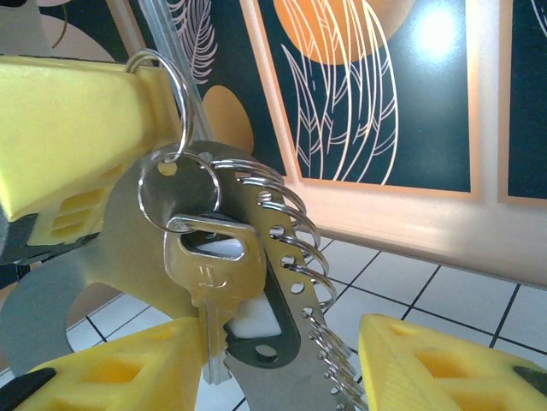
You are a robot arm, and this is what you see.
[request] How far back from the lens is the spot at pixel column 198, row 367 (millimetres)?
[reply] It's 91 mm away.
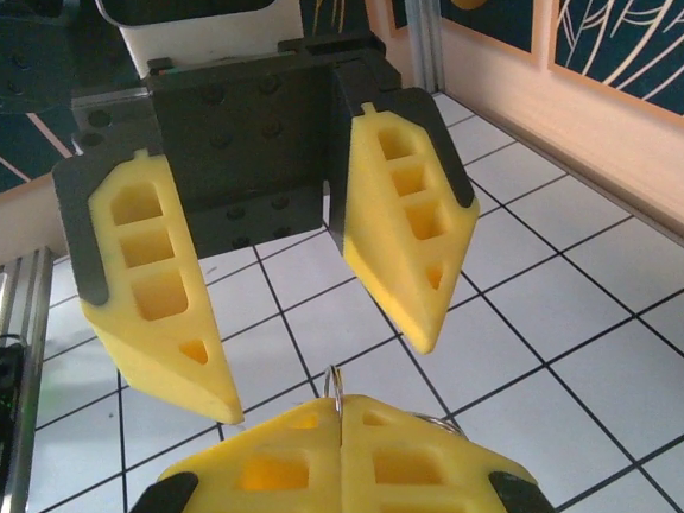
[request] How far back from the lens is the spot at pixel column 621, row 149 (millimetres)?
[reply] It's 539 mm away.
